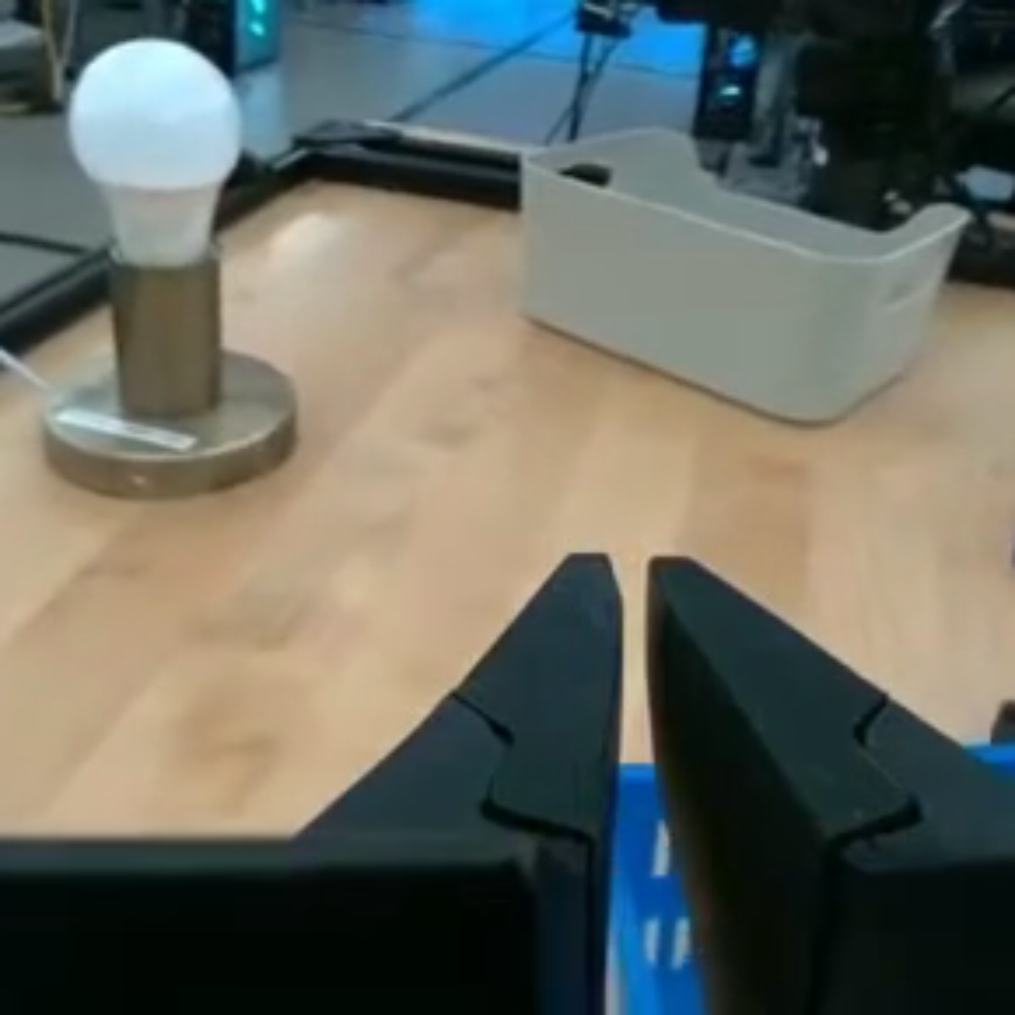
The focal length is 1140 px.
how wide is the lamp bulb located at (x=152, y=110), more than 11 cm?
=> No
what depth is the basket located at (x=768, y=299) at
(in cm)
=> Estimated at 49.7 cm.
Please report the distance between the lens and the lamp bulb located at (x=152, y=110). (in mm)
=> 384 mm.
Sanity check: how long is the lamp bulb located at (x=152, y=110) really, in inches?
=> Approximately 3.1 in.
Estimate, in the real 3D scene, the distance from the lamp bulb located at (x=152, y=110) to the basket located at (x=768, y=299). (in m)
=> It's about 0.265 m.
